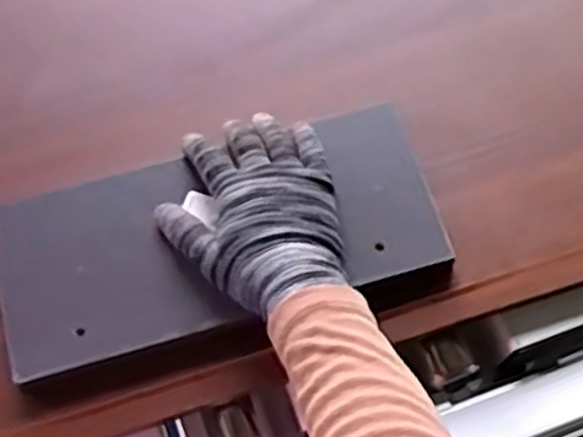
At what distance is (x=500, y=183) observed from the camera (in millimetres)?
620

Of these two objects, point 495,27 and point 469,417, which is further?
point 495,27

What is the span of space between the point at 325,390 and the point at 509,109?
30.6cm

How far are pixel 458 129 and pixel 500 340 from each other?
0.166 m

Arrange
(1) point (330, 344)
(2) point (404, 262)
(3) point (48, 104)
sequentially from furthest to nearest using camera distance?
(3) point (48, 104) → (2) point (404, 262) → (1) point (330, 344)

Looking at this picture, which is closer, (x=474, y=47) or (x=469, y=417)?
(x=469, y=417)

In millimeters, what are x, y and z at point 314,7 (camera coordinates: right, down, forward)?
(20, -178, 691)

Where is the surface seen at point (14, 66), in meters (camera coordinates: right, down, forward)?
(-0.228, -0.124, 0.668)

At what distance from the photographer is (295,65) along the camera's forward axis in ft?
2.183

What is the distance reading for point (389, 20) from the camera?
2.257 feet

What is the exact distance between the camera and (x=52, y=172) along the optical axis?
0.622 meters

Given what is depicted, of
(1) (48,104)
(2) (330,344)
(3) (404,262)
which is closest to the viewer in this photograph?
(2) (330,344)

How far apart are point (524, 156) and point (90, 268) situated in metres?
0.339

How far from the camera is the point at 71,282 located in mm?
586

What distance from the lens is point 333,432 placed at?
0.437m

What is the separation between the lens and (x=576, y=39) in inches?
26.93

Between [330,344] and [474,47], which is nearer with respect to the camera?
[330,344]

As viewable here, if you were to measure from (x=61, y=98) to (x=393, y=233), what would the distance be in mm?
287

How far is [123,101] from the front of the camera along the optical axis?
2.148 feet

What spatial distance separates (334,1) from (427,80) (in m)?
0.108

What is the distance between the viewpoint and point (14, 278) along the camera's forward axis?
1.916 ft

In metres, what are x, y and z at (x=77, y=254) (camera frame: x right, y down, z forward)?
(-0.156, 0.026, 0.595)

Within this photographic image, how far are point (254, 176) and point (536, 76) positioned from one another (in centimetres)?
25.5
